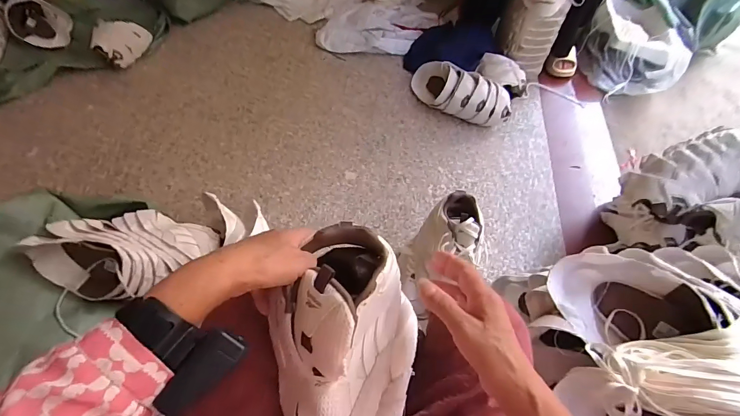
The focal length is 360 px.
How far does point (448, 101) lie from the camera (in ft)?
3.878

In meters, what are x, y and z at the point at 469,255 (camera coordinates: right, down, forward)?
(0.213, 0.103, 0.762)

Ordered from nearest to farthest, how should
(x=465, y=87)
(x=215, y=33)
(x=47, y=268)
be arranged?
(x=47, y=268) < (x=465, y=87) < (x=215, y=33)

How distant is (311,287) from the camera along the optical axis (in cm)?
32.5

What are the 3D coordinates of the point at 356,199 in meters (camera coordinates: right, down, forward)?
(-0.041, -0.026, 1.052)

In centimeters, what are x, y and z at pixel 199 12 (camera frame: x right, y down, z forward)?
(-70.3, -80.3, 146.2)

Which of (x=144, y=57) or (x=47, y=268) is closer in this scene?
(x=47, y=268)

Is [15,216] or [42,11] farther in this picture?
[42,11]

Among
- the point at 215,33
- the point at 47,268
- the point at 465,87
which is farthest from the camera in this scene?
the point at 215,33

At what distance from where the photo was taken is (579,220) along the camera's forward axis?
1124mm

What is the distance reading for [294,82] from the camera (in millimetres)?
1324

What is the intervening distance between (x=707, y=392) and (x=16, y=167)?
5.298 ft

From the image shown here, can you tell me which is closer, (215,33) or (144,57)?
(144,57)

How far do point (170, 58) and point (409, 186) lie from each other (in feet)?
3.449

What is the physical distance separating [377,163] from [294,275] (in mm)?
835

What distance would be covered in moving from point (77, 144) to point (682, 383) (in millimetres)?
1516

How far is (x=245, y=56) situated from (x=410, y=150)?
30.61 inches

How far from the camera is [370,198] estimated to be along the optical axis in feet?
3.459

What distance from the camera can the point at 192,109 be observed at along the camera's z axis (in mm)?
1223

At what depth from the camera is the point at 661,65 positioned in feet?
4.218

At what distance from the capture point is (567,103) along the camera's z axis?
53.08 inches

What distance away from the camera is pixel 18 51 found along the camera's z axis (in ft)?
4.097

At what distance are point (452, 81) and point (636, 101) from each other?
74.9cm
